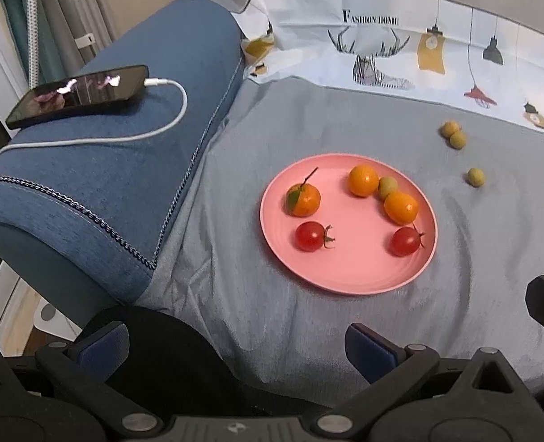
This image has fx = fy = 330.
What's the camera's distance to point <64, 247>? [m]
0.213 metres
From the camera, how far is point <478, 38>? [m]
0.566 metres
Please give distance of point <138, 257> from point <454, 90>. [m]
0.649 metres
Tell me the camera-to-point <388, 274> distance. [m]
0.328 metres
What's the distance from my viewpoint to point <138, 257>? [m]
0.276 metres
